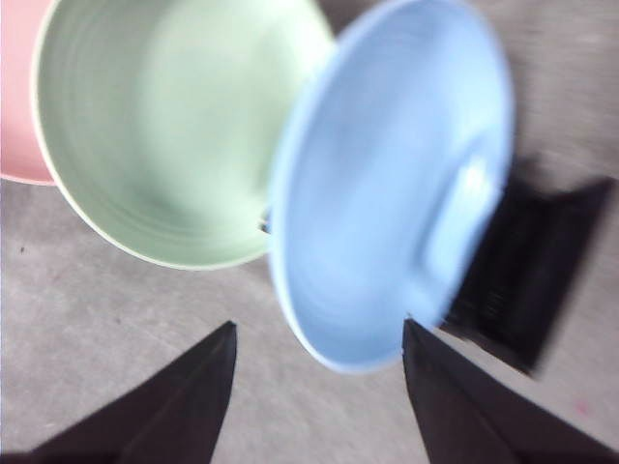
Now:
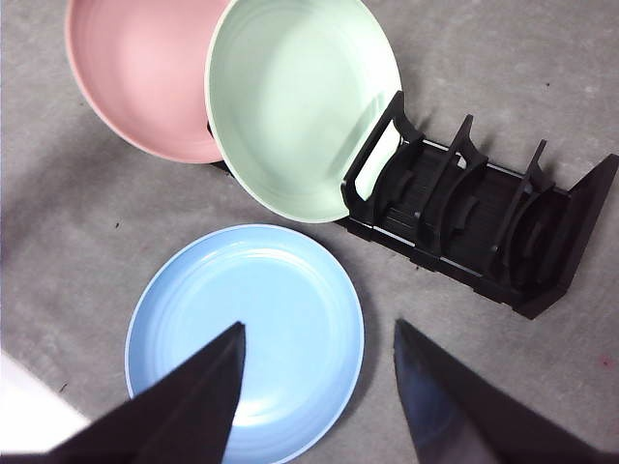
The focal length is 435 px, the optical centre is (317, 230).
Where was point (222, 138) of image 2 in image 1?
[85, 196]
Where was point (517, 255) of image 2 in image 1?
[487, 287]
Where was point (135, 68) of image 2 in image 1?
out of view
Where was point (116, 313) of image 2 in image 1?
[37, 357]
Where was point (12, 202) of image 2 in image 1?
out of view
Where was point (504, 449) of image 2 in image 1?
on the gripper
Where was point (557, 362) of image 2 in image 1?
hidden
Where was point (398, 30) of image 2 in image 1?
out of view
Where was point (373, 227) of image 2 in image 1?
hidden
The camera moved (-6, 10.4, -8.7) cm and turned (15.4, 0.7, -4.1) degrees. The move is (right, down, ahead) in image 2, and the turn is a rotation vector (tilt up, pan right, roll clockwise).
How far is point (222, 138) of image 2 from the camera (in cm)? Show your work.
Same point in image 1: (85, 196)
Lens distortion: small
With the camera's turn undone = (85, 196) rotated by (-15.4, -0.7, 4.1) degrees = (75, 297)
Parallax in y = 297 − 138 = 159 px
Pixels from centre = 297 − 230 = 67 px
Depth = (focal length × move down − pixels from centre × move ahead) ÷ parallax = (435 × 10.4 − 67 × (-8.7)) ÷ 159 = (4524 − (-582.9)) ÷ 159 = 5106.9 ÷ 159 = 32.1 cm
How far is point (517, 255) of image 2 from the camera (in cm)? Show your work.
Same point in image 1: (487, 287)
Lens distortion: small
With the camera's turn undone = (487, 287) rotated by (-15.4, -0.7, 4.1) degrees = (485, 426)
Parallax in y = 426 − 255 = 171 px
Pixels from centre = 426 − 230 = 196 px
Depth = (focal length × move down − pixels from centre × move ahead) ÷ parallax = (435 × 10.4 − 196 × (-8.7)) ÷ 171 = (4524 − (-1705.2)) ÷ 171 = 6229.2 ÷ 171 = 36.4 cm
